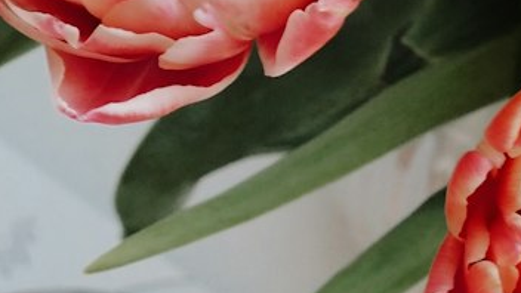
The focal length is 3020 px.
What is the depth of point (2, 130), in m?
0.58
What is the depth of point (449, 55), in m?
0.42
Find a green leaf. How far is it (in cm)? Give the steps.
Pixel: (332, 148)
Edges: (88, 267), (514, 54)
Apparent span = sqrt((514 - 88)**2 + (267 - 54)**2) = 476 px
True span ~ 6.5 cm
Distance from the camera = focal length * true span / apparent span = 3020 * 6.5 / 476 = 41.2 cm
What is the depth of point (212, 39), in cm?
35.2
